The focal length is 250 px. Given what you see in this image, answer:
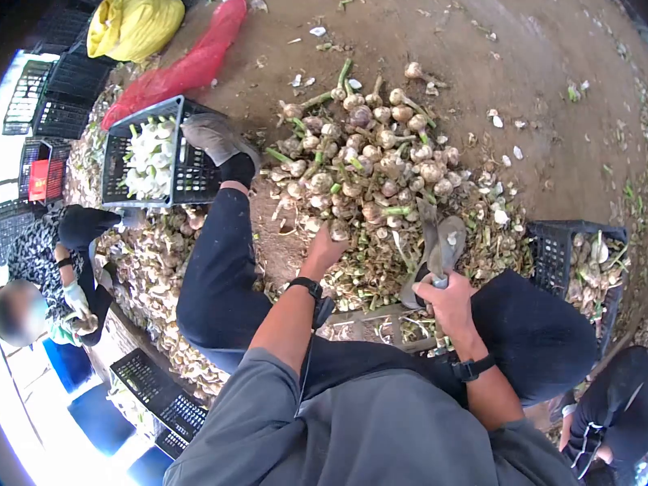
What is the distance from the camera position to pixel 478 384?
283mm

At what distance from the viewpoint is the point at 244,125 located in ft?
2.35

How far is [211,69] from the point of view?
2.292ft

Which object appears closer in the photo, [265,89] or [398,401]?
[398,401]

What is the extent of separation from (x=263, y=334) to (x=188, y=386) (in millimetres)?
994

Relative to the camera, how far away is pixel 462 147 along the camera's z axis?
1.935 feet

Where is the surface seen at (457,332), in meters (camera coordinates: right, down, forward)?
(0.200, 0.134, 0.321)

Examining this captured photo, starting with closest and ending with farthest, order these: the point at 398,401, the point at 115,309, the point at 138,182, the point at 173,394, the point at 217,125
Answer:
the point at 398,401 < the point at 217,125 < the point at 138,182 < the point at 173,394 < the point at 115,309

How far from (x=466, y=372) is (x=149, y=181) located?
3.041ft

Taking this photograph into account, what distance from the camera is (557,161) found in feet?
1.71

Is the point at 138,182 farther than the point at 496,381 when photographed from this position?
Yes

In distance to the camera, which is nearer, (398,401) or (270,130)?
(398,401)

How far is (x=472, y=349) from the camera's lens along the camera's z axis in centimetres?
30.2

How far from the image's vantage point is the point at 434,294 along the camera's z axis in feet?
1.17

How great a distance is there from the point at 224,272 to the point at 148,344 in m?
0.98

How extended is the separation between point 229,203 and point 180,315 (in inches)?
10.79

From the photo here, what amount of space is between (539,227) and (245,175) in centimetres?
82.6

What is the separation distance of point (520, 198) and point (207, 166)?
3.131 feet

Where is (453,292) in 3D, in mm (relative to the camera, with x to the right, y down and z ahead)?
(197, 75, 339)

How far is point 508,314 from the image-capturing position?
1.118 ft

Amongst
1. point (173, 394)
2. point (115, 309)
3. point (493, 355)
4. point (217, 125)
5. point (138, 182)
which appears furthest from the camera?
point (115, 309)

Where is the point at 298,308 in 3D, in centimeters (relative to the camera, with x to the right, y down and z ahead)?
(-4.2, 10.6, 39.7)

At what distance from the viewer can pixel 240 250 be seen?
1.658 feet
